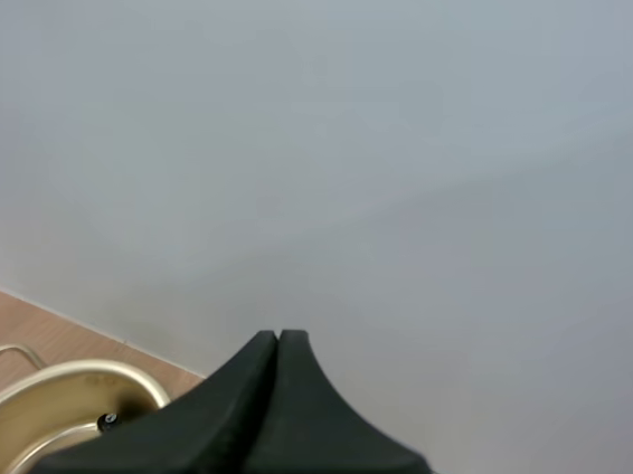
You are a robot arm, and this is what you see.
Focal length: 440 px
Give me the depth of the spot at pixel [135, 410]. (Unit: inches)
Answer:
About 13.8 in.
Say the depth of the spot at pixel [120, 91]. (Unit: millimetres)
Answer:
Estimated at 290 mm.
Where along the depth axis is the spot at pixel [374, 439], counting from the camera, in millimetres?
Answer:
63 mm.
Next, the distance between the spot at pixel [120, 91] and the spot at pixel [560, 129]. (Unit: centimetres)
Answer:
approx 26.6 cm
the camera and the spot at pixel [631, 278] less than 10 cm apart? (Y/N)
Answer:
N
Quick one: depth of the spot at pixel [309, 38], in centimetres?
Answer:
I'd say 22.1 cm.
